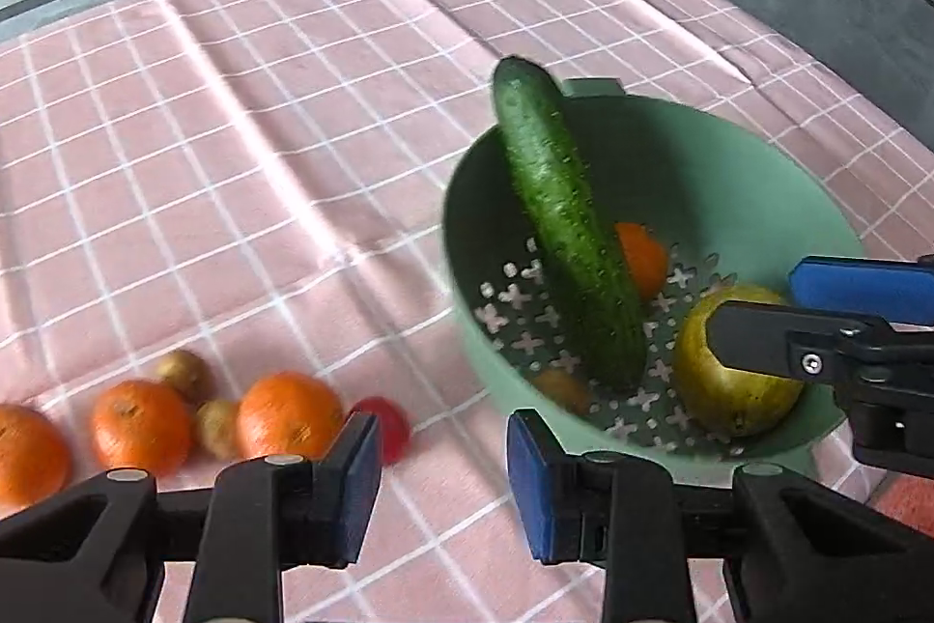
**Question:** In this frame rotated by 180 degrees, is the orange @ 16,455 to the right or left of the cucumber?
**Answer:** Right.

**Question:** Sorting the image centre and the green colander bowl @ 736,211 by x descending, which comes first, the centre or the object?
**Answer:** The object.

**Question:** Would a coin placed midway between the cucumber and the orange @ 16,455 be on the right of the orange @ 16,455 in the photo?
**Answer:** Yes.

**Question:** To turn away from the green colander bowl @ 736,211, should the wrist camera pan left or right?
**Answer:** Left.

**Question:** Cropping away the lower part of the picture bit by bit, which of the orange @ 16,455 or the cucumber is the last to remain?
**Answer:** The cucumber.

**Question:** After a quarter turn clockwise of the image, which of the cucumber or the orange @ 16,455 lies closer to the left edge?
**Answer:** The orange.

